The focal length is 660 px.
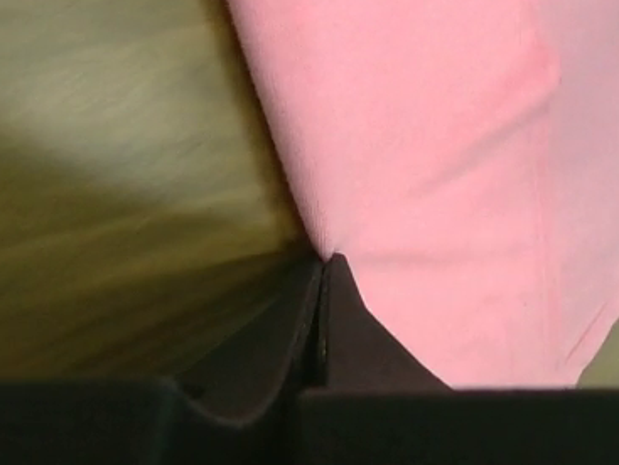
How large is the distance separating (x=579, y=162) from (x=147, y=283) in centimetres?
17.0

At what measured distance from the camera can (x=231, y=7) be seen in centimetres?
11.2

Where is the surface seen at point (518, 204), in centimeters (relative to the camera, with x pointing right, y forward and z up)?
(6.7, 20.6, 0.9)

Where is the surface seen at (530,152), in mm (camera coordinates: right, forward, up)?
(69, 201, 25)

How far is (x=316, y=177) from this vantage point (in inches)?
5.39

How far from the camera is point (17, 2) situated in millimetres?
89

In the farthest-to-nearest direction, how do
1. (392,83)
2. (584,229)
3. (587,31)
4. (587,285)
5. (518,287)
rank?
(587,285)
(584,229)
(518,287)
(587,31)
(392,83)

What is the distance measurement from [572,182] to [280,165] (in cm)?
14.1

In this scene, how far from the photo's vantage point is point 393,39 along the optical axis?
5.52 inches

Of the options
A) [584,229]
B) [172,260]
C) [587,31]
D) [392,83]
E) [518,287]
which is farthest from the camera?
[584,229]

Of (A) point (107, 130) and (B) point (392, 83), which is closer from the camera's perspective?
(A) point (107, 130)

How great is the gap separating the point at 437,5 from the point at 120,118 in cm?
8.0

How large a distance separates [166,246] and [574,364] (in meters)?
0.233

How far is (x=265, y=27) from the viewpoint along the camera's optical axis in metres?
0.116

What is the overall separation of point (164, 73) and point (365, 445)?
0.288 ft

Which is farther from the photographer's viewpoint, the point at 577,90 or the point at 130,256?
the point at 577,90

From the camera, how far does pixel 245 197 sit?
13.1 centimetres

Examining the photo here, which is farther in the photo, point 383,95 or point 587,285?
point 587,285

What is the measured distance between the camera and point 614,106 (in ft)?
0.781

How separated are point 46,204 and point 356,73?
0.066 m

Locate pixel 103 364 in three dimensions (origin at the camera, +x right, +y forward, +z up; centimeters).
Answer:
(-3.6, 12.1, -2.3)

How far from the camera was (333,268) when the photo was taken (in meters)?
0.134

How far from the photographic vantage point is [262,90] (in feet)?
0.400
